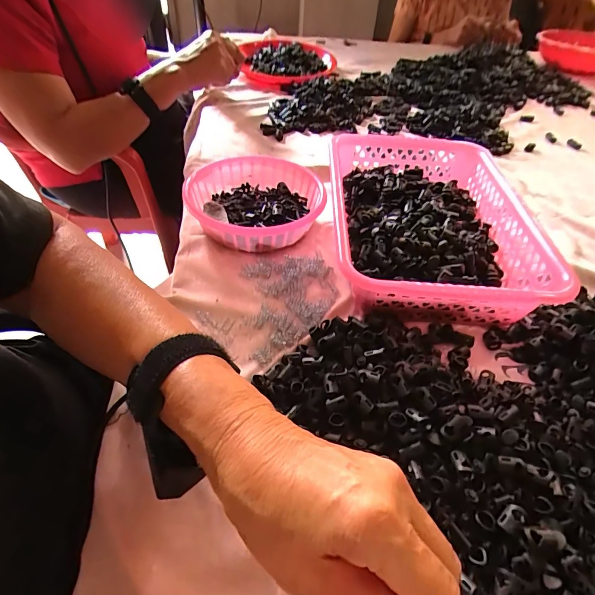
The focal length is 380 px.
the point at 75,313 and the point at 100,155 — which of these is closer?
the point at 75,313

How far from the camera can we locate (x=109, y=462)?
11.65 inches

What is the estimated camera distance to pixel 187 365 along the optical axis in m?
0.224

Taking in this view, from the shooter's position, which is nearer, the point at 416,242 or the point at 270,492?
the point at 270,492

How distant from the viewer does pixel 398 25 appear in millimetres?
1205

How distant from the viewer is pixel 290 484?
0.176 meters

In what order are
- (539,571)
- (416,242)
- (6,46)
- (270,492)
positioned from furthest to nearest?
(6,46) → (416,242) → (539,571) → (270,492)

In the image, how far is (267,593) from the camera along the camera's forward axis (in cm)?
23.6

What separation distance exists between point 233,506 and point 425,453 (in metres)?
0.160

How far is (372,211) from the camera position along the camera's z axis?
454mm

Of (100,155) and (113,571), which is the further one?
(100,155)

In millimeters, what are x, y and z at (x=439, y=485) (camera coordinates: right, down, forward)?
(96, 128, 260)

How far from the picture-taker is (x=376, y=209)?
457 millimetres

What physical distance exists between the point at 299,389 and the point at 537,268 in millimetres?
272

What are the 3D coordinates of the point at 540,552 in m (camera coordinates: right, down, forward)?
(0.149, 0.156, 0.234)

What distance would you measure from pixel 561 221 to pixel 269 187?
0.418m

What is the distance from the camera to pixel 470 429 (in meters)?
0.284

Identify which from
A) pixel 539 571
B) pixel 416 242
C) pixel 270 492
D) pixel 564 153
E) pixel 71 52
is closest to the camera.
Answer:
pixel 270 492

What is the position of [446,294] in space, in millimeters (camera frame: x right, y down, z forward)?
(128, -3, 328)

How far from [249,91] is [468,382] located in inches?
29.02

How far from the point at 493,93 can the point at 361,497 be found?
3.099 feet

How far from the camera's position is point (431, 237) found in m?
0.410

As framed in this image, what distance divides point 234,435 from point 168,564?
0.385 ft
